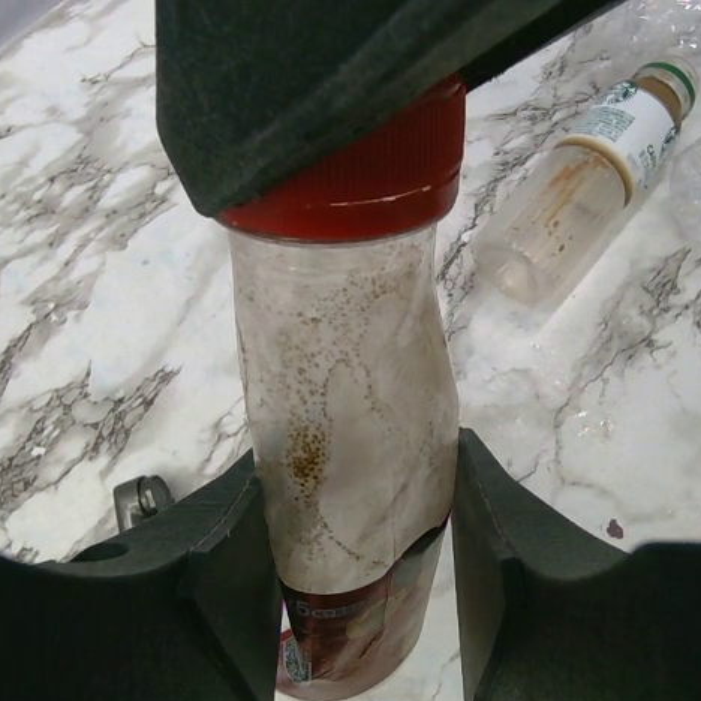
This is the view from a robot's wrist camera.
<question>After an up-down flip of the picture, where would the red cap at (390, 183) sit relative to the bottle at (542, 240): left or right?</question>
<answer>Left.</answer>
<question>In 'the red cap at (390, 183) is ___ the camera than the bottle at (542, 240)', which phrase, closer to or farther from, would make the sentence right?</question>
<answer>Closer to.</answer>
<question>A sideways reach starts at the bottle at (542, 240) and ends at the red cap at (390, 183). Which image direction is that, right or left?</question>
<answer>Left.</answer>
